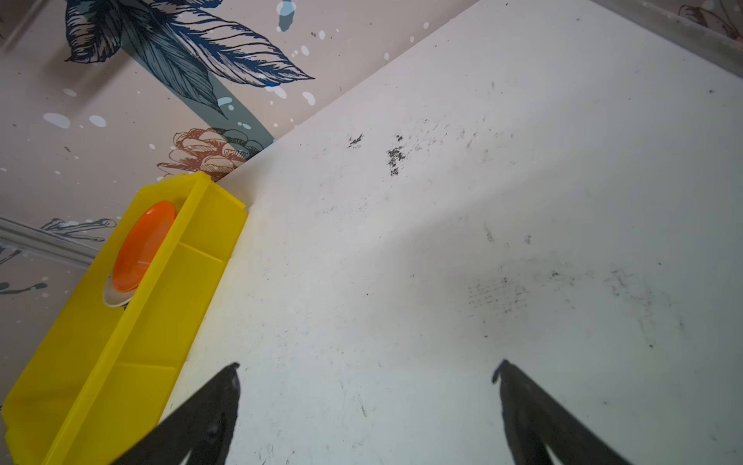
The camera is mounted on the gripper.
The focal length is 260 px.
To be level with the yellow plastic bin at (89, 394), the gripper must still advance 11.7 cm.
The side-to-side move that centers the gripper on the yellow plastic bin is 31.3 cm to the left.
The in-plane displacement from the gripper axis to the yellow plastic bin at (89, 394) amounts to 31.3 cm to the left and 19.4 cm down.
